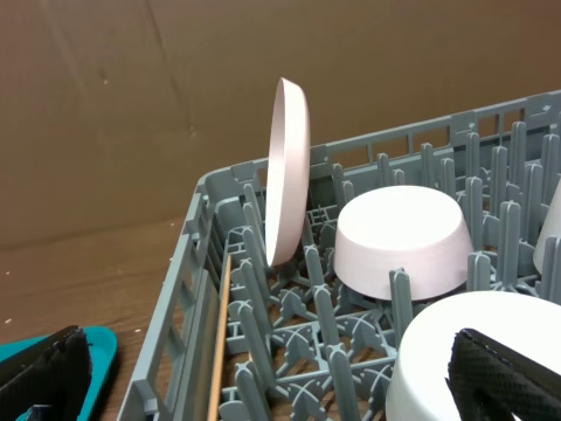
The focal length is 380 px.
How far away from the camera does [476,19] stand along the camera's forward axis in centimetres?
52.2

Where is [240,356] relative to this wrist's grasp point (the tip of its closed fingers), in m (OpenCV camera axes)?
(-0.032, 0.093, 0.235)

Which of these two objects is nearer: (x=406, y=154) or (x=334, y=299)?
(x=334, y=299)

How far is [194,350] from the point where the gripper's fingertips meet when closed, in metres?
0.21

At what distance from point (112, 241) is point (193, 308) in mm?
370

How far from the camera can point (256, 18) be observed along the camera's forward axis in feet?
1.70

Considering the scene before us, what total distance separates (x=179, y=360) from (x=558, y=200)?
28.8 cm

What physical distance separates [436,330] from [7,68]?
25.84 inches

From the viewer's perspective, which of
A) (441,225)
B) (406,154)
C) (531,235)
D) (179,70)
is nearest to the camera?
(441,225)

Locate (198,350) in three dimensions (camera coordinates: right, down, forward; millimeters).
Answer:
(-63, 106, 285)

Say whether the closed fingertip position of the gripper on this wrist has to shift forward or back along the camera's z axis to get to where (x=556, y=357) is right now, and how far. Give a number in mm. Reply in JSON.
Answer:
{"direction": "forward", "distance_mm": 75}

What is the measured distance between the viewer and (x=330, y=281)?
1.288 feet

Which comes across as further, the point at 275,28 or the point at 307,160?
the point at 275,28

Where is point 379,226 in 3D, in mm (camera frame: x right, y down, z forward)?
(77, 12, 300)

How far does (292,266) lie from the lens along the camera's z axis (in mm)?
398

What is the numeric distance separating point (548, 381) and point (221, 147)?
22.26 inches

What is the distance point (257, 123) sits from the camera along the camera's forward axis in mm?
583

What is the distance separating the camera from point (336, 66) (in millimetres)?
547

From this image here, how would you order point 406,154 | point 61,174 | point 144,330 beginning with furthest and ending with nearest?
1. point 61,174
2. point 406,154
3. point 144,330

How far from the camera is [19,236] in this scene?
67.5 centimetres

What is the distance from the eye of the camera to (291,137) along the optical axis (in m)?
0.29

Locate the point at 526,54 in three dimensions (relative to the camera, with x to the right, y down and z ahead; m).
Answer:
(0.348, -0.221, 0.543)

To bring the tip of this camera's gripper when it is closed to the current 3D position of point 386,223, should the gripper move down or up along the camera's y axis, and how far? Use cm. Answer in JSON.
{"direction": "up", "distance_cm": 2.4}

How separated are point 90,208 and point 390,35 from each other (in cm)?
55.4

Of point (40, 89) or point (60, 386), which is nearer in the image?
point (60, 386)

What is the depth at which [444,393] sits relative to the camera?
0.16m
